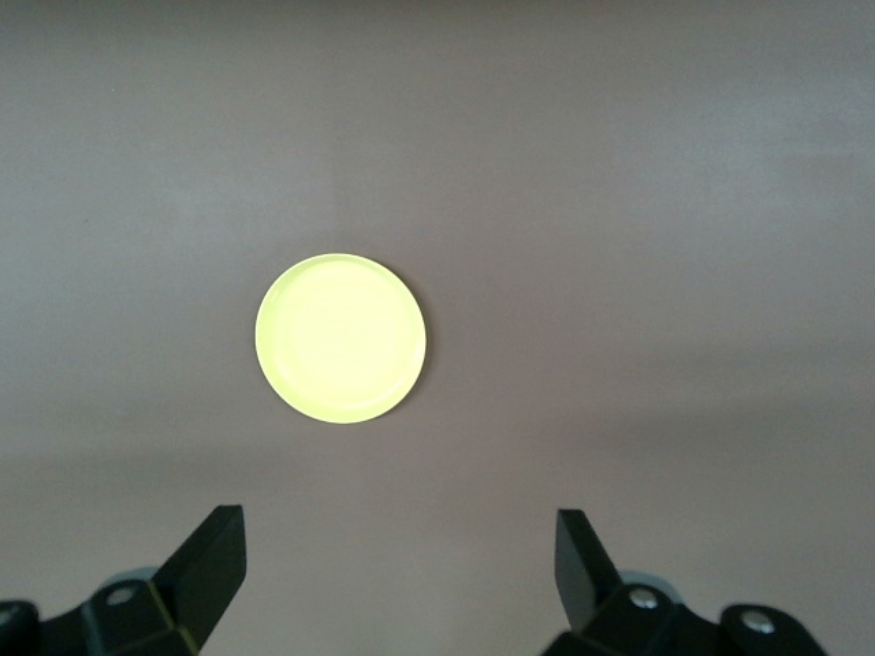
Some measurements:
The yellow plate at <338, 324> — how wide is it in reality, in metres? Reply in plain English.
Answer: The physical width of the yellow plate at <338, 324> comes out to 0.183 m.
